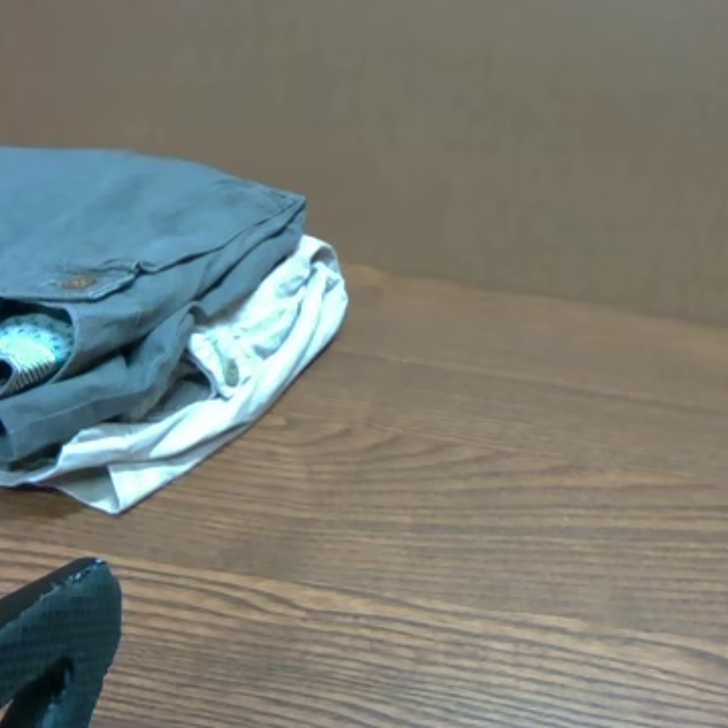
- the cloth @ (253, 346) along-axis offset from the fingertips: 12 inches
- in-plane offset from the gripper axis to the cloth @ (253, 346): 4 inches left / 4 inches down
